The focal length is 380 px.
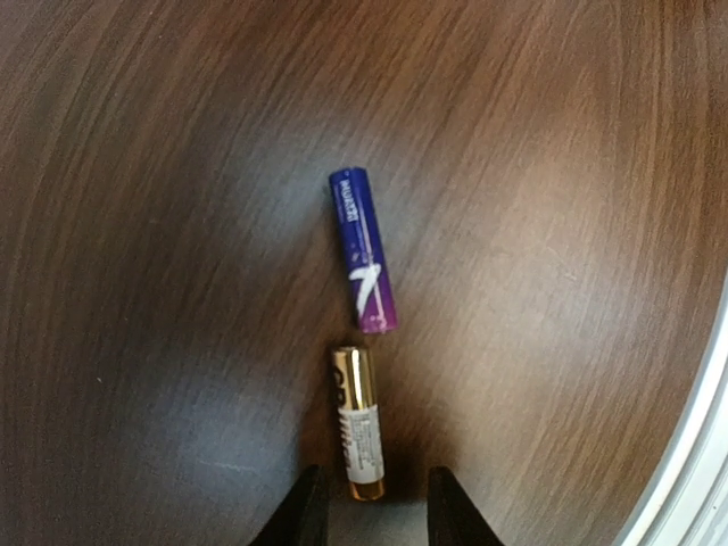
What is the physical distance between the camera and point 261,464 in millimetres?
102

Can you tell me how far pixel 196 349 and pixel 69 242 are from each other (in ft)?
0.200

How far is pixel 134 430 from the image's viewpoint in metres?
0.101

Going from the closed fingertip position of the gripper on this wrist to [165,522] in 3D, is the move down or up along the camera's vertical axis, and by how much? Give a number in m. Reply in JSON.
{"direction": "down", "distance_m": 0.029}

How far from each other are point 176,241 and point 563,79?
0.134 m

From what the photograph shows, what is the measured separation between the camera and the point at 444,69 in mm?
104

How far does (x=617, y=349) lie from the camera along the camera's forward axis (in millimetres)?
105

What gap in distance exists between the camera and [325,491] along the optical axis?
3.59 inches

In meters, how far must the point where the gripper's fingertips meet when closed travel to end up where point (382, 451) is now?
0.012

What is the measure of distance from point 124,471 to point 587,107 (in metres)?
0.199

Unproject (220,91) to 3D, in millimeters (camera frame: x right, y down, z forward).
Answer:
(-48, -60, 103)

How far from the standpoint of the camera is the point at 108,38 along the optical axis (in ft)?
0.333

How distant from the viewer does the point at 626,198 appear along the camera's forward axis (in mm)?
106

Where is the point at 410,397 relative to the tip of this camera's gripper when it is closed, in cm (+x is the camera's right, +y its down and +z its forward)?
(0.9, -2.1, 1.1)

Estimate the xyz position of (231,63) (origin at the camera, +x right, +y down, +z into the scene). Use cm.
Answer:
(-4.6, -7.1, 10.3)

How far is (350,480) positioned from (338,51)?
126 millimetres

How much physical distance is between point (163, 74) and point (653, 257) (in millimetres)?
176

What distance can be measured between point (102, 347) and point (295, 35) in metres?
0.118

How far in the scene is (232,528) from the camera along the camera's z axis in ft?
0.335

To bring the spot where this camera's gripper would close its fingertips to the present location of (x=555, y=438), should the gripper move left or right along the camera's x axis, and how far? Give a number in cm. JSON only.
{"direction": "right", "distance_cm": 5.6}

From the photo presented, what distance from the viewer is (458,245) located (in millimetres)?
104

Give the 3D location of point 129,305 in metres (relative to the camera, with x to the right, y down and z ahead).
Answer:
(-0.076, 0.006, 0.102)
